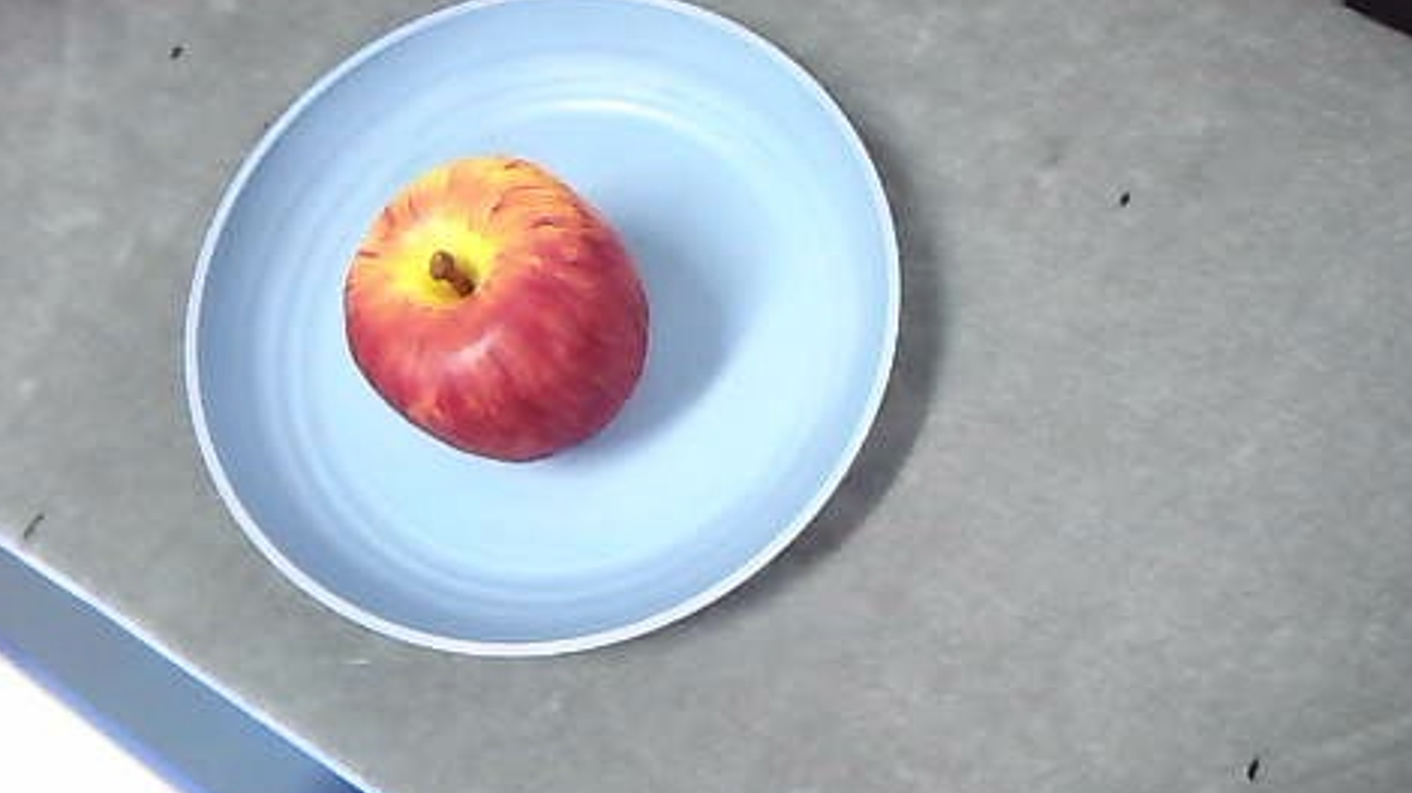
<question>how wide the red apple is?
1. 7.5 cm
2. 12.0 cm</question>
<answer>1. 7.5 cm</answer>
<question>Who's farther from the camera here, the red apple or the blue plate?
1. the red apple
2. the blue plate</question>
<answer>2. the blue plate</answer>
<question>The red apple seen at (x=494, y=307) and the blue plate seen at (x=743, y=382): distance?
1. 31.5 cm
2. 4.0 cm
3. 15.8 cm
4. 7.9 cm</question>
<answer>4. 7.9 cm</answer>
